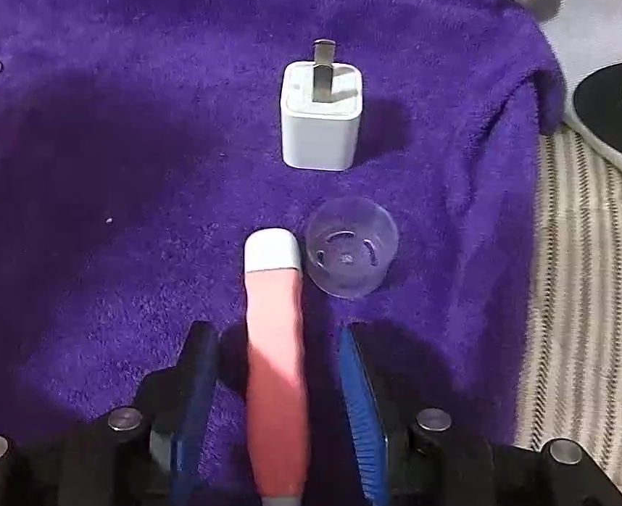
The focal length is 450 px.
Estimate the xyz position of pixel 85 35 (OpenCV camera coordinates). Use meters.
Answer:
(-0.117, -0.113, 0.192)

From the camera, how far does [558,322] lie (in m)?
0.141

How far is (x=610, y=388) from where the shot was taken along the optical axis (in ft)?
0.425

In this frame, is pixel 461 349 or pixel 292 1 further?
pixel 292 1

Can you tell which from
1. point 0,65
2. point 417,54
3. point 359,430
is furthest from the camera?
point 0,65

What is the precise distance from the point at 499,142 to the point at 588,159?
71 millimetres

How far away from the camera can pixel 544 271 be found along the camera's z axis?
149 mm

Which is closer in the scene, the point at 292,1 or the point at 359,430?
the point at 359,430

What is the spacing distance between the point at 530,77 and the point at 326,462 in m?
0.141

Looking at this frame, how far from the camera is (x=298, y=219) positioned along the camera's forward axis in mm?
150

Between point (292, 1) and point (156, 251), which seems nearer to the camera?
point (156, 251)

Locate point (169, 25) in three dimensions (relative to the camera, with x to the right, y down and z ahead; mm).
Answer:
(-67, -109, 186)

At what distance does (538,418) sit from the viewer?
0.126 meters

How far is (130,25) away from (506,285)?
0.203 metres

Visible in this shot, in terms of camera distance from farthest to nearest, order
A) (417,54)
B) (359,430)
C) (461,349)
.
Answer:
(417,54) > (461,349) > (359,430)

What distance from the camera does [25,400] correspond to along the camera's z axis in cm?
12.1

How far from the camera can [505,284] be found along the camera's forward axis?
0.111m

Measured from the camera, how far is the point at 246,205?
0.152 meters

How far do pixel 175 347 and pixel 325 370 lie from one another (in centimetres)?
4.6

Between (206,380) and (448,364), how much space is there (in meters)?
0.067

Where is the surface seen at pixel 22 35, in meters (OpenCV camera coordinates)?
(-0.166, -0.124, 0.196)

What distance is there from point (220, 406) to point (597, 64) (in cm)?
17.6

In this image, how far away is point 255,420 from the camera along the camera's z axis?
0.112 m
